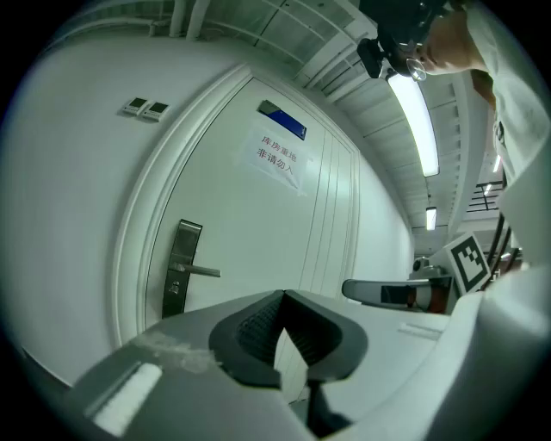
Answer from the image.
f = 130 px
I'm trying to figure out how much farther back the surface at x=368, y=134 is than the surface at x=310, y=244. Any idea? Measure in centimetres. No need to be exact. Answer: 49cm
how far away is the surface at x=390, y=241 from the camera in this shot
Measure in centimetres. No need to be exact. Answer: 120cm
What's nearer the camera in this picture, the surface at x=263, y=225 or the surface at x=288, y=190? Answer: The surface at x=263, y=225
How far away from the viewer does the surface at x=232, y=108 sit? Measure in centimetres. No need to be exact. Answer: 44cm
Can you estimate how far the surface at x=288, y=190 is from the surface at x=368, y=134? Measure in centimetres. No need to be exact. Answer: 136cm
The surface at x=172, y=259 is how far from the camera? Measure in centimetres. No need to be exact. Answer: 31cm
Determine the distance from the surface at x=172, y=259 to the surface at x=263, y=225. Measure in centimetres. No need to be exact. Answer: 33cm
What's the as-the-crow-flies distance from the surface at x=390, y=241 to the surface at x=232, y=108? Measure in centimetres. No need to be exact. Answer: 182cm
